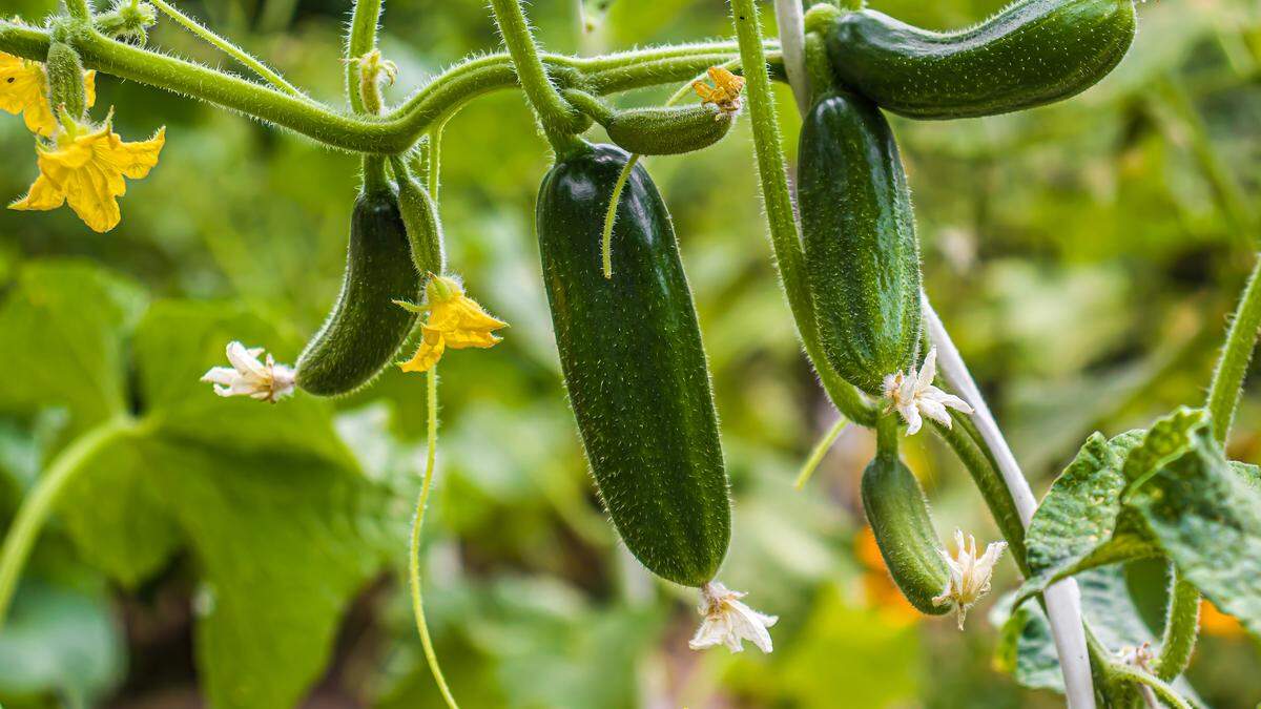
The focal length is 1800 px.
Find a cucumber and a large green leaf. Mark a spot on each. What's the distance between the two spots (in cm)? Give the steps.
Cucumber: pixel (636, 365), depth ≈ 45.7 cm
Large green leaf: pixel (1084, 516), depth ≈ 47.0 cm
Gap in the image plane ≈ 12.3 cm
Depth gap = 47.0 − 45.7 = 1.3 cm
Total distance = √(gap in the image plane² + depth gap²) = √(12.3² + 1.3²) = 12.4 cm
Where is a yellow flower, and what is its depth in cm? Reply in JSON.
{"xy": [89, 171], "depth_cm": 44.2}
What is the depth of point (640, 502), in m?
0.46
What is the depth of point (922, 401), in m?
0.44
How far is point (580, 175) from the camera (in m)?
0.46
